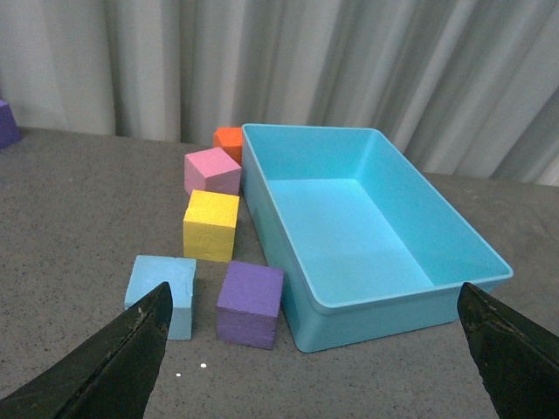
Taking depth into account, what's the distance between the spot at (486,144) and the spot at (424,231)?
Estimated: 37 centimeters.

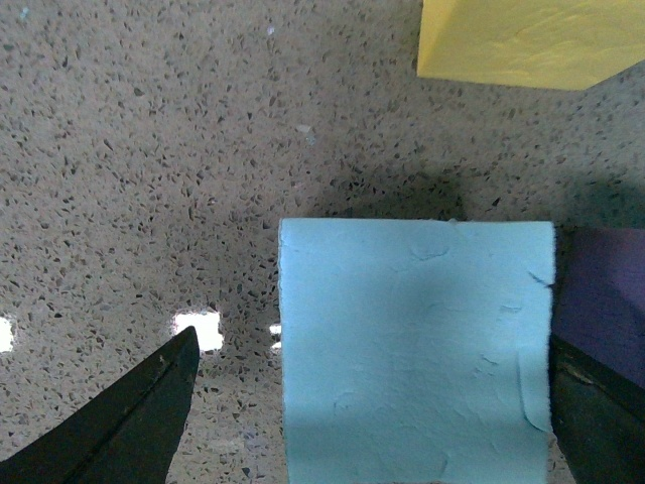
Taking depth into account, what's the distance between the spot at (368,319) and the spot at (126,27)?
Estimated: 13 centimeters.

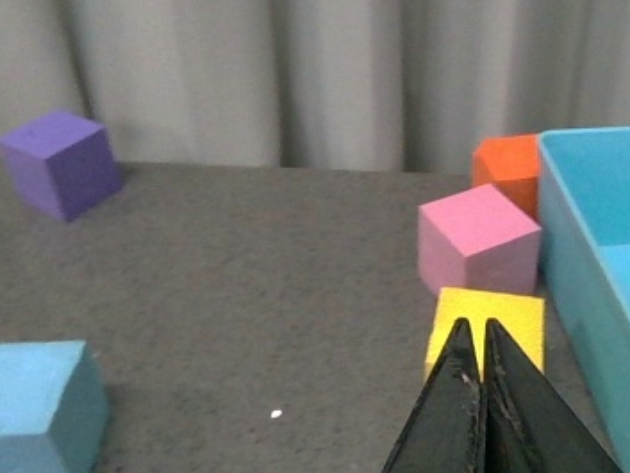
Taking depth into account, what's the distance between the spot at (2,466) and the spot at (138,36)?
Estimated: 35 centimeters.

